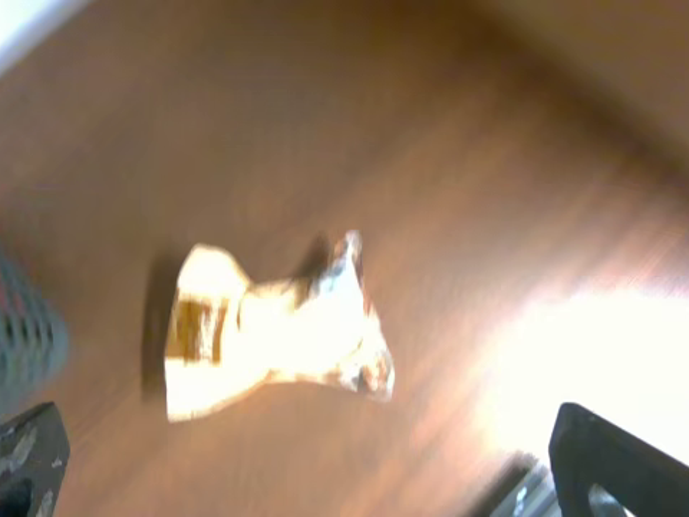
the crumpled bag at (274, 333) z distance from camera:
450 mm
the surface at (52, 272) depth:
498 mm
camera depth of the surface at (533, 227):
519 mm
the surface at (625, 237) depth estimate:
518 mm
estimated depth of the surface at (491, 343):
492 mm
Distance (the crumpled bag at (274, 333), the surface at (491, 343)):
223 mm
the surface at (20, 208) range from camera:
513 mm
camera range to the surface at (162, 244):
507 mm
